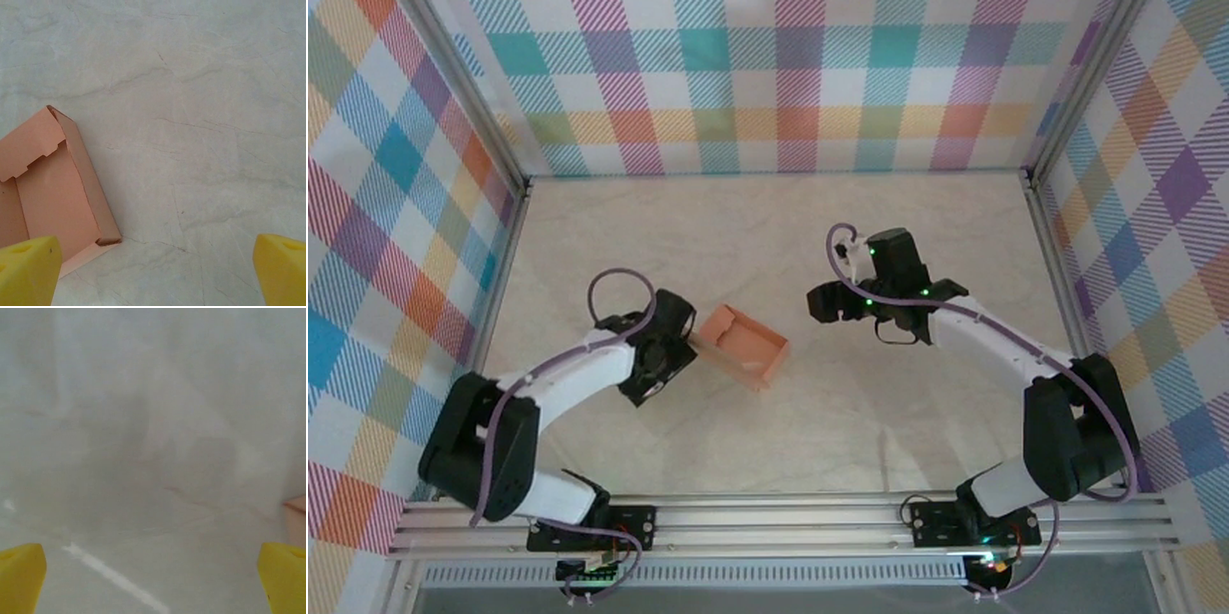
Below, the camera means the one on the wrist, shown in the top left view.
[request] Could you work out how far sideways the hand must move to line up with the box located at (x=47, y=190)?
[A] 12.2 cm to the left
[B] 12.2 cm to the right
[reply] [A] 12.2 cm to the left
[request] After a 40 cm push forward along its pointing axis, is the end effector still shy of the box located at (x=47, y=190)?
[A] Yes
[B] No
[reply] [B] No
